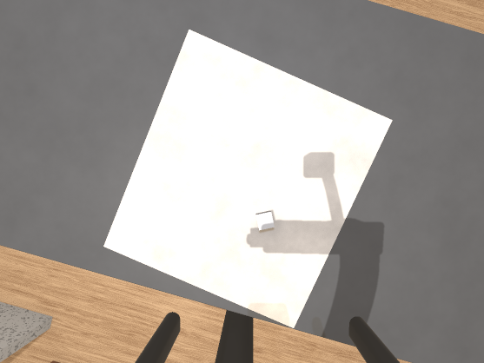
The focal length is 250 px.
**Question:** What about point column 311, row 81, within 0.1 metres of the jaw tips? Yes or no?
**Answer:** No

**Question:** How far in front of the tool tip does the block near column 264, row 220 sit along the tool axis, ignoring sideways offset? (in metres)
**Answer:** 0.209 metres

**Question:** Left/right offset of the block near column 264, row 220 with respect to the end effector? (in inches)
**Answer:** Right: 0.4 inches

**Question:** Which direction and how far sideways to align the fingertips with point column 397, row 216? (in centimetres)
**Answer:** Right: 21.4 centimetres

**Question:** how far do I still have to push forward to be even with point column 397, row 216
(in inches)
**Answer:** 9.0 inches

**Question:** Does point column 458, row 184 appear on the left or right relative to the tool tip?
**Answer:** Right

